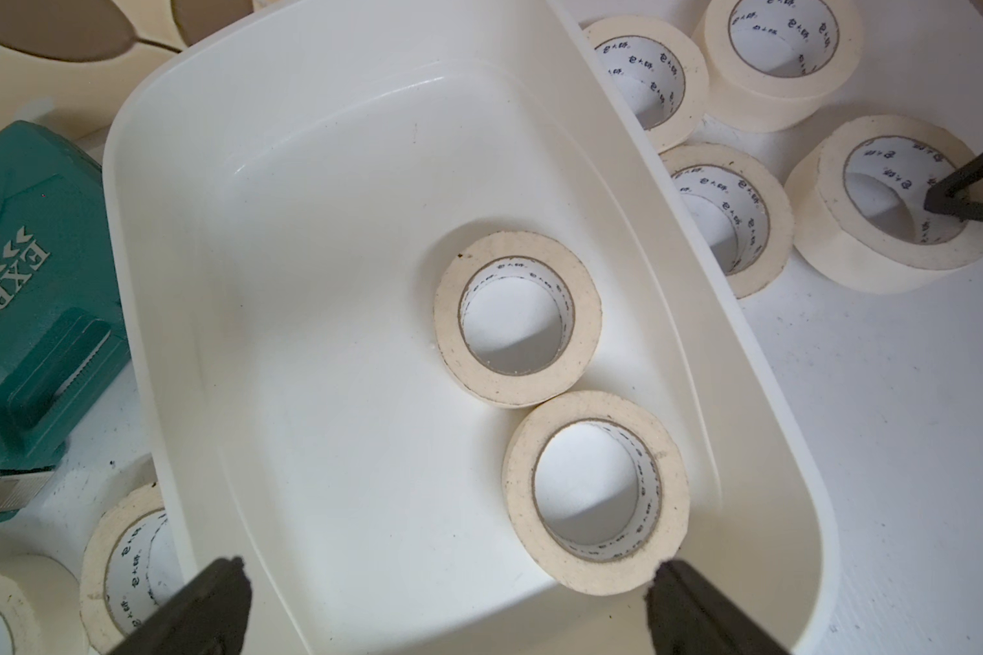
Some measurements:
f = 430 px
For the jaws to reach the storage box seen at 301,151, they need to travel 5 in to the left, 2 in up and 13 in forward.
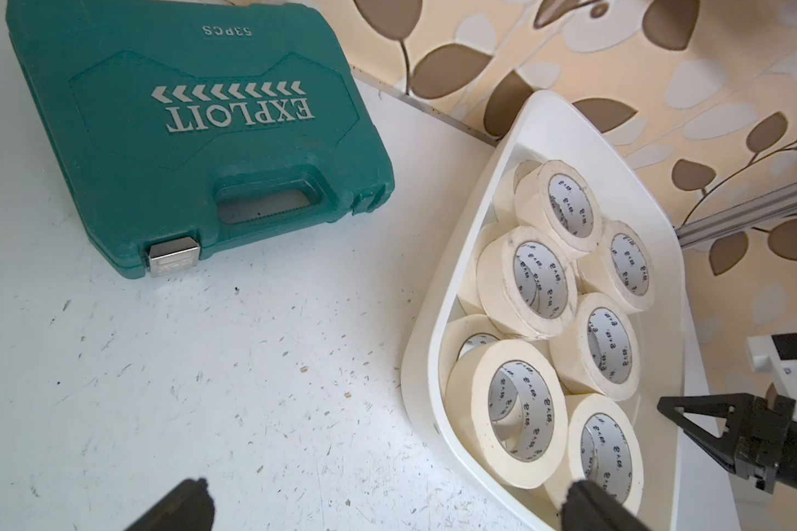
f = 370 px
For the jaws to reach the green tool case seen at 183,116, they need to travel 6 in to the left, 3 in up and 9 in forward.
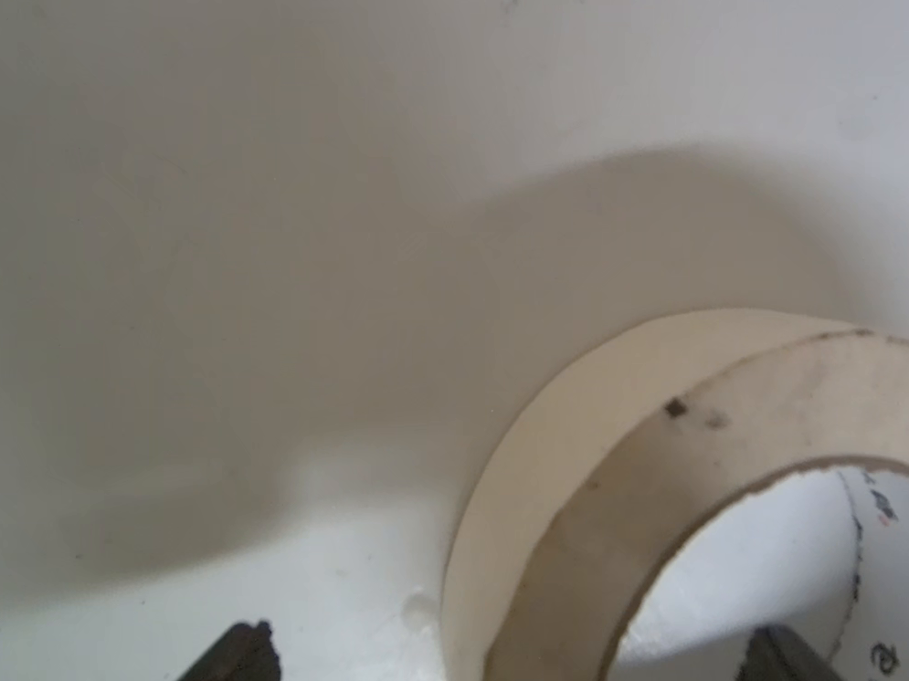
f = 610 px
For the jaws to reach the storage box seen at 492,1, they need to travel 0 in to the left, 3 in up and 2 in forward.
